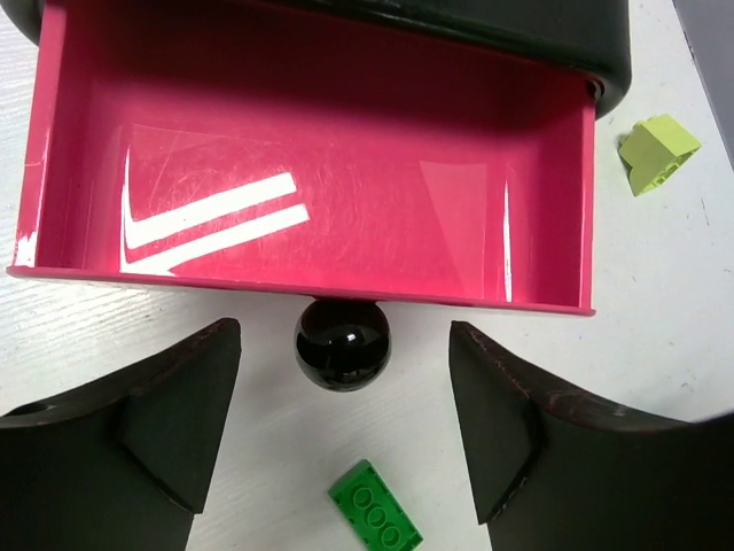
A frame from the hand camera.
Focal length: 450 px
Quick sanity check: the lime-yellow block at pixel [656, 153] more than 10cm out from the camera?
yes
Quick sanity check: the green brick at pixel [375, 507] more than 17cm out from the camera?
yes
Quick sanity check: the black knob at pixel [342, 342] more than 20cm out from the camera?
no
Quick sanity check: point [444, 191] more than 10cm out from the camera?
yes
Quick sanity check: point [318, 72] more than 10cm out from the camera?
yes
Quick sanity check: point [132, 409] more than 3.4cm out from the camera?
yes
